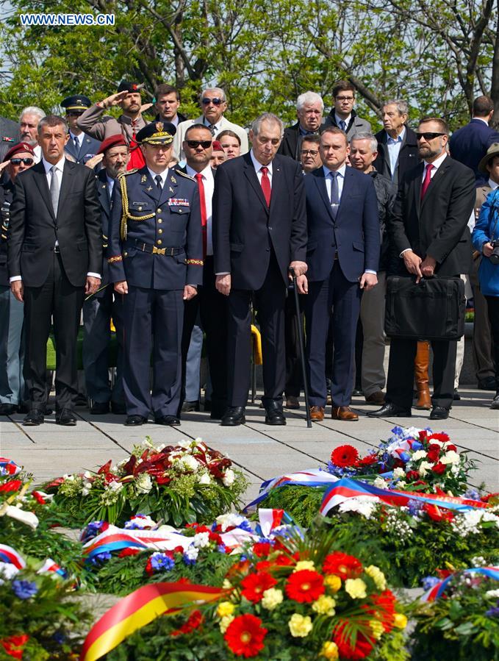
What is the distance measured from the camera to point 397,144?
1888 centimetres

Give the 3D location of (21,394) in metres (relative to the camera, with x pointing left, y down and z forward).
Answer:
(1.88, 0.53, 16.59)

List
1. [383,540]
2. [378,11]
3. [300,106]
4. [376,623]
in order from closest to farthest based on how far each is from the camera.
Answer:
[376,623]
[383,540]
[300,106]
[378,11]

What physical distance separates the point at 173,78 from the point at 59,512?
26861mm

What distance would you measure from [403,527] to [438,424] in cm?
754

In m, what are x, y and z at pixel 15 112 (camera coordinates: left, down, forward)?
(3.92, -3.65, 33.60)

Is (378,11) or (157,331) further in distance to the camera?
(378,11)

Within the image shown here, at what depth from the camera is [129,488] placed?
9.27m

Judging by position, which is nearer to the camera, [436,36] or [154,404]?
[154,404]

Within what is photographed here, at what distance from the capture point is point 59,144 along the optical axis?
1568 centimetres

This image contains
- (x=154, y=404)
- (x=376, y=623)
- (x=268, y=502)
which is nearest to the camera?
(x=376, y=623)

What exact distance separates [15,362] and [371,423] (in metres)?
3.05

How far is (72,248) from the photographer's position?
15.6m

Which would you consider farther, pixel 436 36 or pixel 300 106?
pixel 436 36

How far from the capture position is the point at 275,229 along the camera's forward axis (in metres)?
15.7

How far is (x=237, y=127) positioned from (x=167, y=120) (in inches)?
28.7

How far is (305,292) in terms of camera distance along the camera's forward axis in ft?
52.0

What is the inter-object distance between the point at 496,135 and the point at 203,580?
13471 mm

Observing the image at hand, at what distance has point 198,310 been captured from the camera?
16.8m

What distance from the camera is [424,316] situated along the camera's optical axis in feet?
53.3

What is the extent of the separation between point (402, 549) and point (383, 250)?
9.65m

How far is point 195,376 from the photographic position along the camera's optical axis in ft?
56.1

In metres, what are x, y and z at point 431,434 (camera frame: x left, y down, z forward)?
(-0.91, 0.52, 9.98)
